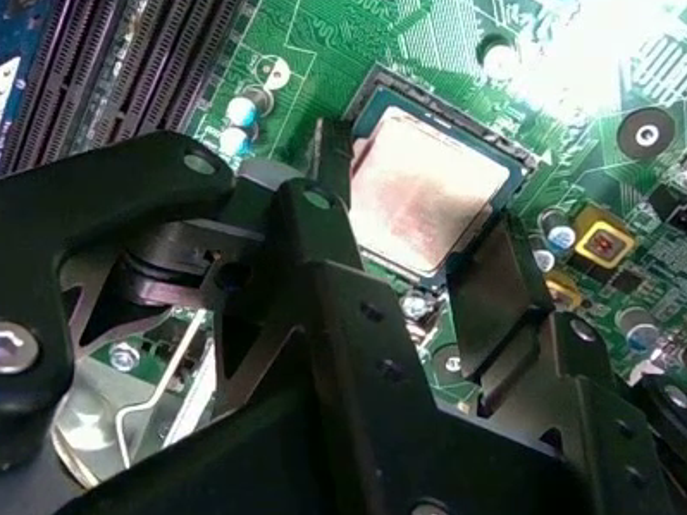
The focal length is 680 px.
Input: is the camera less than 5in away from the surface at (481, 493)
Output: Yes.
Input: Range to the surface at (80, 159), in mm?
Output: Close to 97mm.
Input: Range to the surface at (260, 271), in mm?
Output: Estimated at 109mm.
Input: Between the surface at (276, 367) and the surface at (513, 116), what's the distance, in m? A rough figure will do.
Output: It comes to 0.08m.
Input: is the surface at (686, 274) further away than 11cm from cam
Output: Yes.
